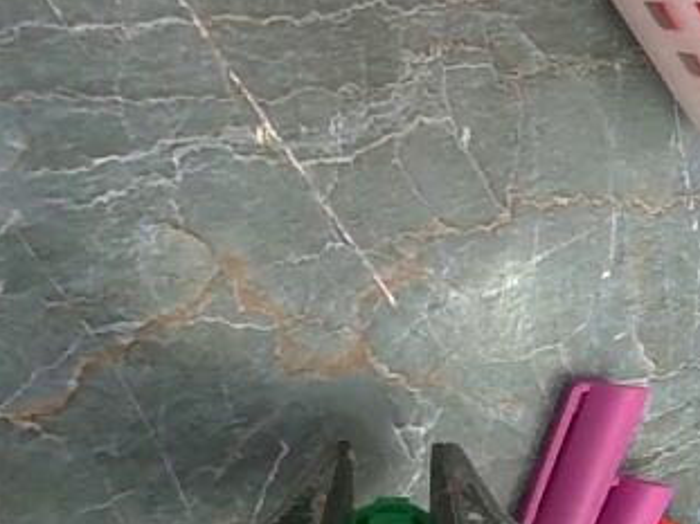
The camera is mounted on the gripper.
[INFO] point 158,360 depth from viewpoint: 13.6 cm
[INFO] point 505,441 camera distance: 16.4 cm
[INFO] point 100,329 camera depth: 13.2 cm
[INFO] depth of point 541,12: 16.0 cm
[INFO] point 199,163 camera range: 13.6 cm
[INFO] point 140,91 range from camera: 13.2 cm
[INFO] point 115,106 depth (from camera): 13.1 cm
